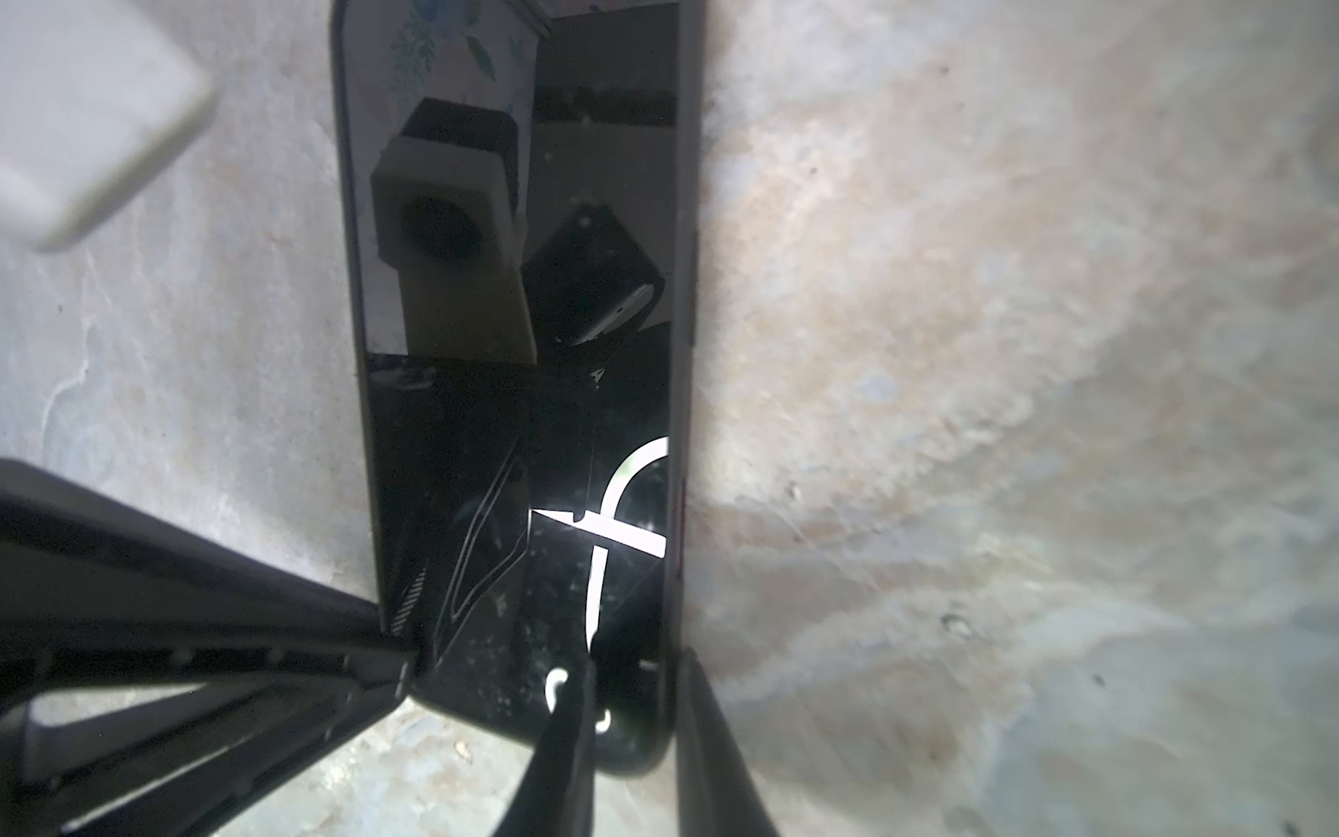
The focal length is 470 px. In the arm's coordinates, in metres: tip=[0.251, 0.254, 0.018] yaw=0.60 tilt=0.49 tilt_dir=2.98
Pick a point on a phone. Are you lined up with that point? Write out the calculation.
Phone: pixel (518, 114)
Spot straight below the gripper: (635, 676)
Offset right in the image ≈ -0.023 m
Offset up in the image ≈ 0.104 m
Image right, in the arm's axes = (cos(yaw), sin(yaw)) = (cos(0.60), sin(0.60)) = (0.825, 0.565)
Image up, in the arm's axes = (-sin(yaw), cos(yaw)) = (-0.565, 0.825)
Move = offset right × image right + offset up × image up = -0.023 × (0.825, 0.565) + 0.104 × (-0.565, 0.825) = (-0.078, 0.073) m
New position = tip + move = (0.251, 0.254) + (-0.078, 0.073) = (0.173, 0.327) m
Distance to move = √((-0.078)² + 0.073²) = 0.107 m
Lined up (within 0.02 m)? 0.107 ≥ 0.02, so no
